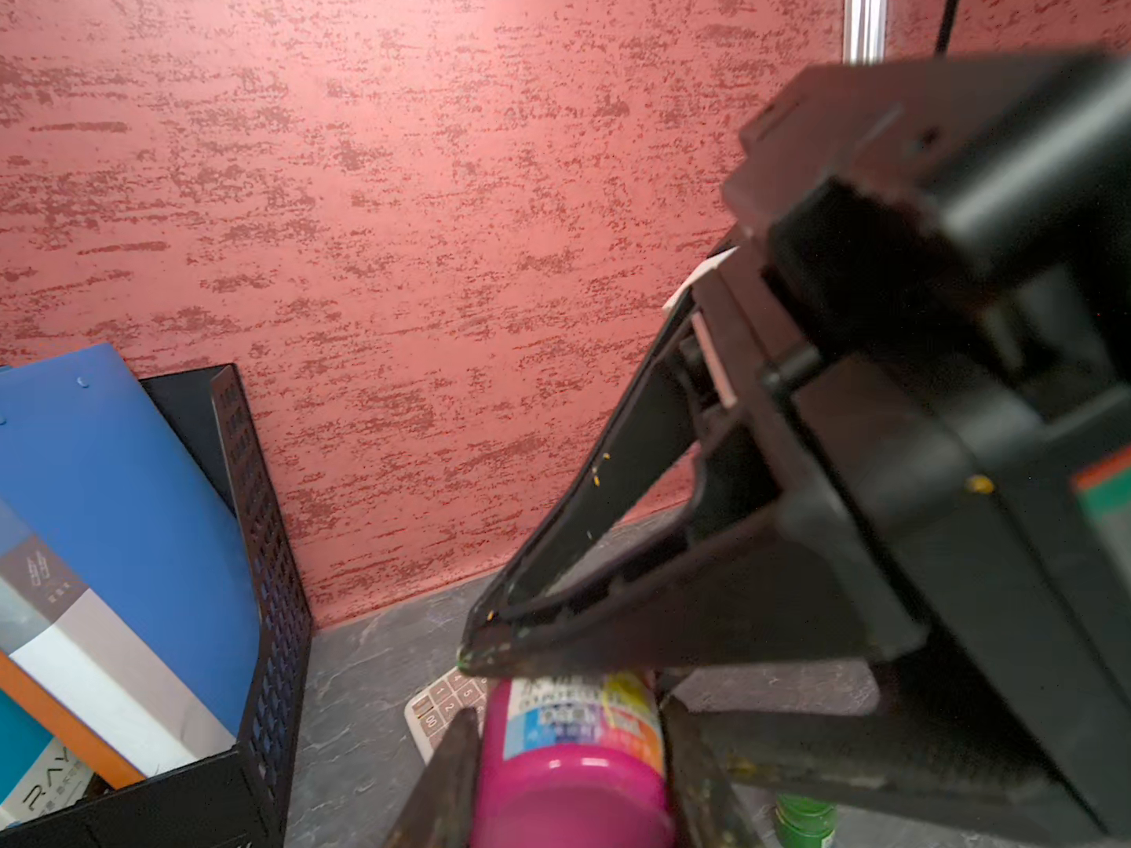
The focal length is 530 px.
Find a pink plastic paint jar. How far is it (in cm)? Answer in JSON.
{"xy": [592, 827], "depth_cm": 6.7}
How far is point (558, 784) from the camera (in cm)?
6.5
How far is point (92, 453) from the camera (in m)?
0.38
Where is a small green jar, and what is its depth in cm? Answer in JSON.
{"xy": [802, 817], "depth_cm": 30.9}
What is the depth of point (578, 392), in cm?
65.2
